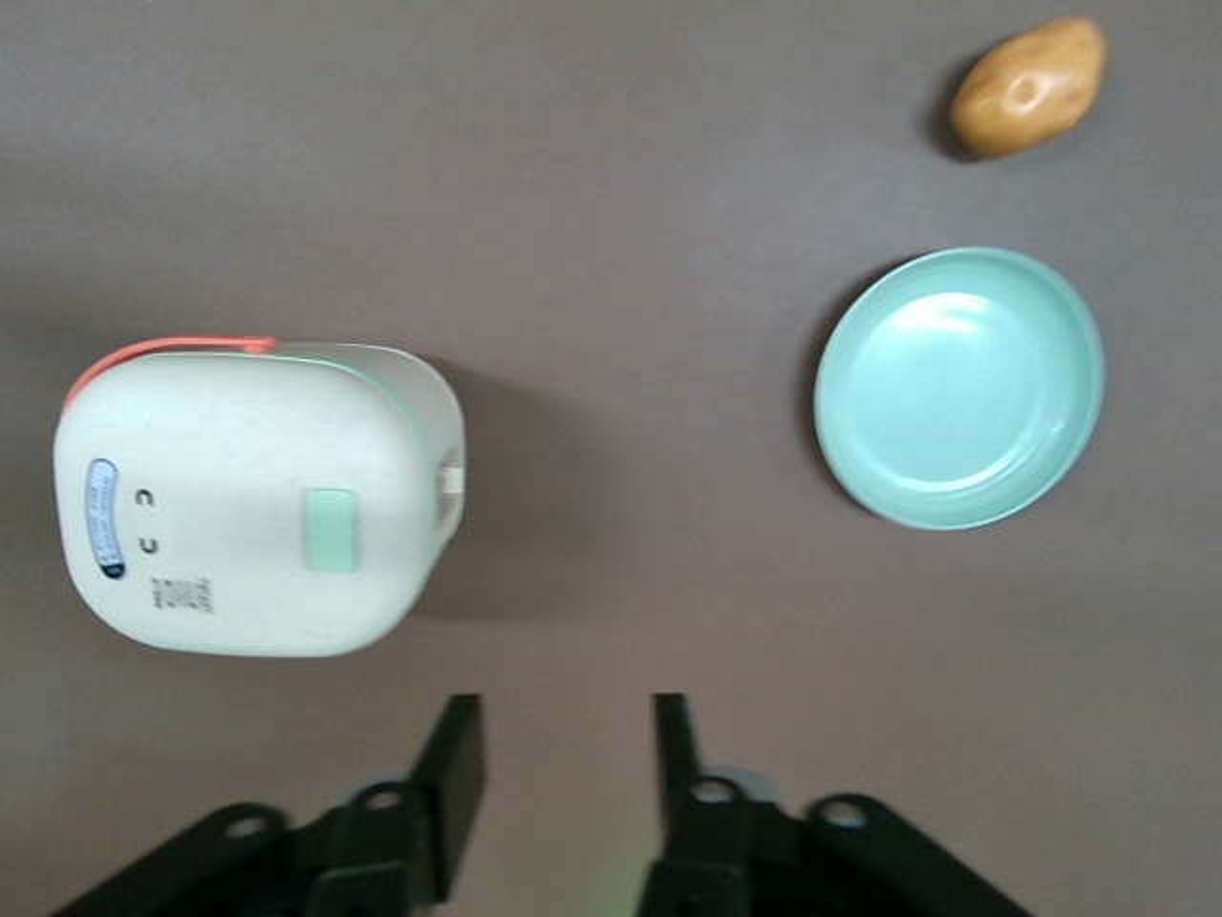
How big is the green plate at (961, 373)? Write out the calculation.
True span ≈ 20.3 cm
Opposite edges: (852, 495), (1067, 280)
Apparent span = √((1067 − 852)² + (495 − 280)²) = 304 px
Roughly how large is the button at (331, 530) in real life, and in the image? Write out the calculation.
True span ≈ 4.3 cm
Opposite edges: (331, 490), (331, 572)
Apparent span = 572 − 490 = 82 px
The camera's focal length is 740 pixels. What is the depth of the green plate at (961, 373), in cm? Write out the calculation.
Depth = focal length × true span / apparent span = 740 × 20.3 / 304 = 49.4 cm
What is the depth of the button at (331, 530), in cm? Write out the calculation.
Depth = focal length × true span / apparent span = 740 × 4.3 / 82 = 38.8 cm
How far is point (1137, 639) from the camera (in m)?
0.57
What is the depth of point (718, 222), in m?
0.51
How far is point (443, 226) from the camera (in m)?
0.51
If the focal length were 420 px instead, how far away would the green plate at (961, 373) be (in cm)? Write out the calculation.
Depth = focal length × true span / apparent span = 420 × 20.3 / 304 = 28.0 cm
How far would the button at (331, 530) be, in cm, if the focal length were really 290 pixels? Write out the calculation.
Depth = focal length × true span / apparent span = 290 × 4.3 / 82 = 15.2 cm
